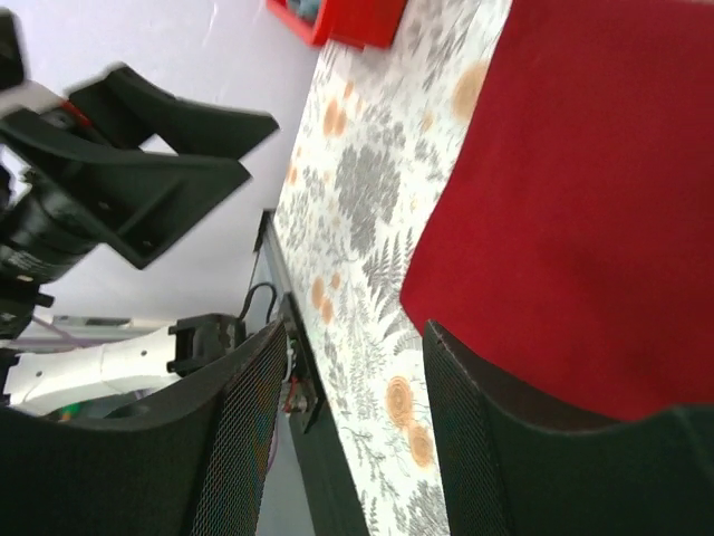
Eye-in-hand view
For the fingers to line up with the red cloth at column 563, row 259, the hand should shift four inches to the right.
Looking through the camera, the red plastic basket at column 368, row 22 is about fifteen inches away.
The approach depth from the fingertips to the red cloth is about two inches.
